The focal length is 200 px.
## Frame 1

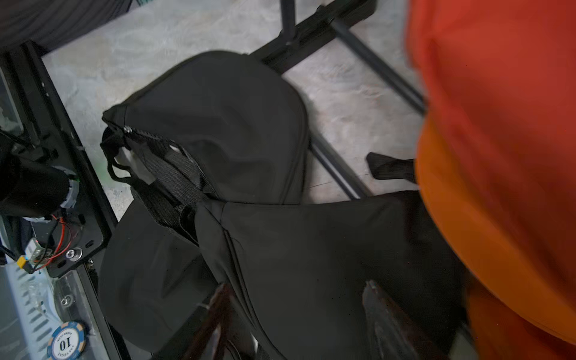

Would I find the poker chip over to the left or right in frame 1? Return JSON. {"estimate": "left"}
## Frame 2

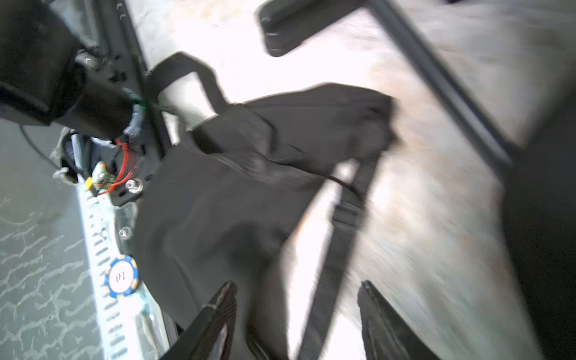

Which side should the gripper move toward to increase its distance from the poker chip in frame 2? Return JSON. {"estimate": "right"}
